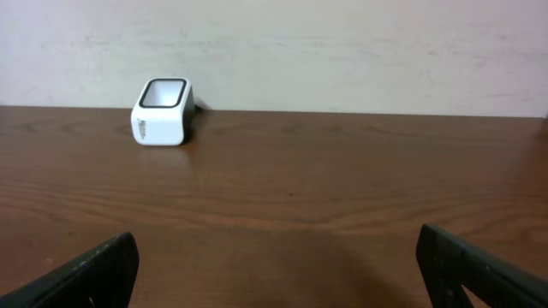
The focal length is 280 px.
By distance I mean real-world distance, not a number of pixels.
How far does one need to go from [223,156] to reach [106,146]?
0.217 meters

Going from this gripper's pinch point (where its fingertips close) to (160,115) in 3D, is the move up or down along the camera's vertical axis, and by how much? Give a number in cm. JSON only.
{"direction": "up", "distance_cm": 9.7}

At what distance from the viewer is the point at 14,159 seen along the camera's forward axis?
1.489 ft

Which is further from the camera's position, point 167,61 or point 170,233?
point 167,61

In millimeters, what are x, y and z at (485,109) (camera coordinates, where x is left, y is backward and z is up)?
(-461, -594, 95)

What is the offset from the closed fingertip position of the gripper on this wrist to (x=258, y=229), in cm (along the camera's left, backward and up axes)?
(1.5, -22.9, -5.5)

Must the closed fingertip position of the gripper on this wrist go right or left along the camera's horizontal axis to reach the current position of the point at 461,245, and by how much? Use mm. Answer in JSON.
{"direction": "right", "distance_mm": 54}

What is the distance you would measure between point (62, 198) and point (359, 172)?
42.0 cm

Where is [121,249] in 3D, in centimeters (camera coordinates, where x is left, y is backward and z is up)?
(4.6, -8.4, -2.9)

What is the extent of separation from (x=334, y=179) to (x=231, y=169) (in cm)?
15.5

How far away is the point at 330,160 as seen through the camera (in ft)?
1.479

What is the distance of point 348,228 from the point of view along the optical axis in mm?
326

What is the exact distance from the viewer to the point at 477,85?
569 millimetres

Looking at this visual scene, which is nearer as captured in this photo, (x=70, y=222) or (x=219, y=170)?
(x=70, y=222)

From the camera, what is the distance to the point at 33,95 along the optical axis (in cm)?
63.1

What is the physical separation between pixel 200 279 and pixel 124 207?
157mm

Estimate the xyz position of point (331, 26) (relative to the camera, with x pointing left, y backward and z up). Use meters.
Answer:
(-0.115, -0.527, 0.240)

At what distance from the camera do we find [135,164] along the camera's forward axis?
0.441 meters

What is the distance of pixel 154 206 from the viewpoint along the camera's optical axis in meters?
0.357

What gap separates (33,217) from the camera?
1.114ft

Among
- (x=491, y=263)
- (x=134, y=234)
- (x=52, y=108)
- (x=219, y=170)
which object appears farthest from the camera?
(x=52, y=108)

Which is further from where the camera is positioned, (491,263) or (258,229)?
(258,229)

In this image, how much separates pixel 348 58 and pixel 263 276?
45.0 centimetres

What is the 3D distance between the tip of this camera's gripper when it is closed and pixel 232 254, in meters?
0.216

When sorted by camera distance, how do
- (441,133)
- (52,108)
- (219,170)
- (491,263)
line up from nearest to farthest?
(491,263), (219,170), (441,133), (52,108)

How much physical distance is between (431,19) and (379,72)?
125 mm

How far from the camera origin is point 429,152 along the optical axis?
473mm
